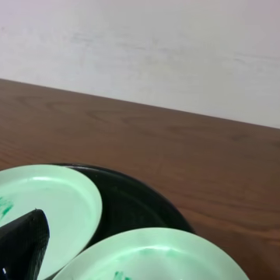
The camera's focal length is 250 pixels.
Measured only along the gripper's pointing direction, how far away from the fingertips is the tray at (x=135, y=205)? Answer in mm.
195 millimetres
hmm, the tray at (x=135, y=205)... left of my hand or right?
Left
